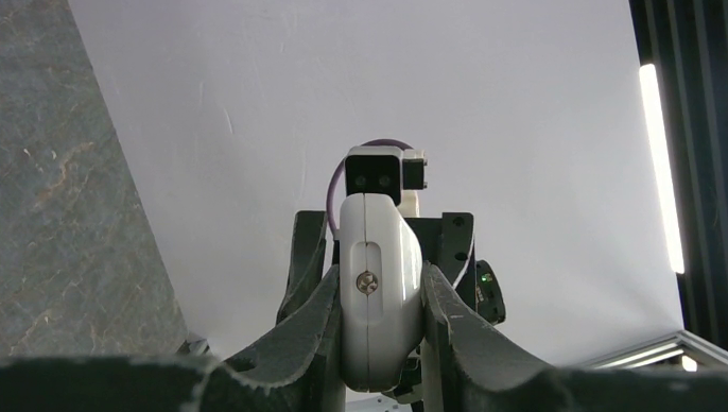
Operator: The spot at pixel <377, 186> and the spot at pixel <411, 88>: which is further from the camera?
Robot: the spot at pixel <411, 88>
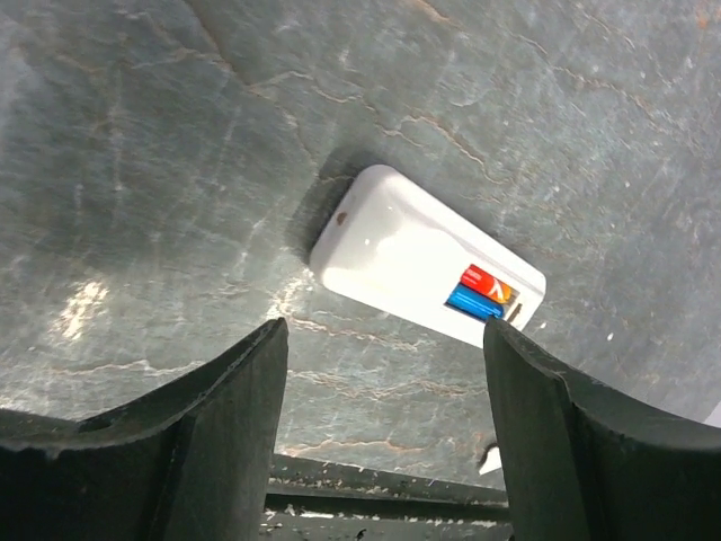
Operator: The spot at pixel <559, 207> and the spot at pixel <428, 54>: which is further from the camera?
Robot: the spot at pixel <559, 207>
